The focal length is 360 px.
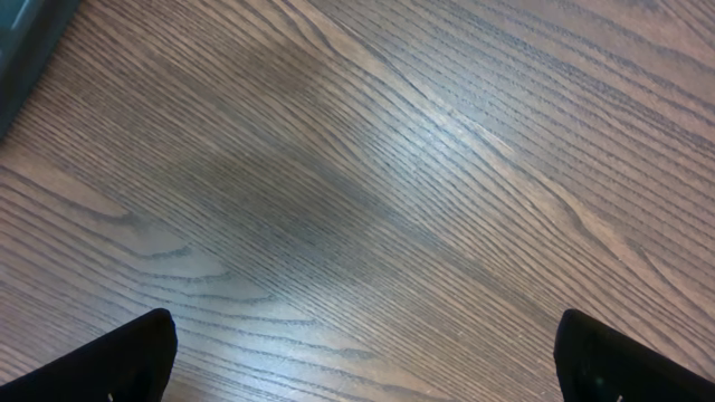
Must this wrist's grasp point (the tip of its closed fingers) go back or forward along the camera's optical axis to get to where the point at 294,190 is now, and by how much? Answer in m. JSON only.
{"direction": "forward", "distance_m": 0.131}

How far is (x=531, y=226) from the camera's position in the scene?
9.46 inches

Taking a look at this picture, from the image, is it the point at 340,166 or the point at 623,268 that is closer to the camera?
the point at 340,166

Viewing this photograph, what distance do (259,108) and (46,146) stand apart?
0.419ft

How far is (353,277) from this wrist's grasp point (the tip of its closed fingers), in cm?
14.5

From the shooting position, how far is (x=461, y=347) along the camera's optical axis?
0.837 ft

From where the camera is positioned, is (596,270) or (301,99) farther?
(596,270)

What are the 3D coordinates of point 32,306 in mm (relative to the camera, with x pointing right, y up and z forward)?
(-209, -66, 230)

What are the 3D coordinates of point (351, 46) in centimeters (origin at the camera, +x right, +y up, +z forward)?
(-0.4, 9.1, 21.1)

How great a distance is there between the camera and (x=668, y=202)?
0.798 ft

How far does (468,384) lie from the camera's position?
0.262 metres

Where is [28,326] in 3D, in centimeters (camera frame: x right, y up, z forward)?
(-21.4, -8.0, 23.2)

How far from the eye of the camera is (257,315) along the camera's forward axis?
241 mm

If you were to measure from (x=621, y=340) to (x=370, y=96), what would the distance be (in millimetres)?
177

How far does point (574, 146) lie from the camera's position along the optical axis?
23.2cm

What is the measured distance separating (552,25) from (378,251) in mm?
175

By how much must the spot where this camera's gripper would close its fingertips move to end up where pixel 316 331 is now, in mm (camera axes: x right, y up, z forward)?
(-28, -53, 150)

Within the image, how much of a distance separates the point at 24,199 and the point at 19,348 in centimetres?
10.1

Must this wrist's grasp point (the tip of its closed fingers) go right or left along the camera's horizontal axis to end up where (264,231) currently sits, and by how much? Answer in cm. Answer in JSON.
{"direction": "left", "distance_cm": 5.9}

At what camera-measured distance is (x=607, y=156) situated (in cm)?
23.4

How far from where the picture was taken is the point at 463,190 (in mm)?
232

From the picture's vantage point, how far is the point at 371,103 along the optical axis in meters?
0.218

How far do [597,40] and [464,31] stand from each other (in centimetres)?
8.4

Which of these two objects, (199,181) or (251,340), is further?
(251,340)

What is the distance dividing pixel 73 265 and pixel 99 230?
3.0 cm
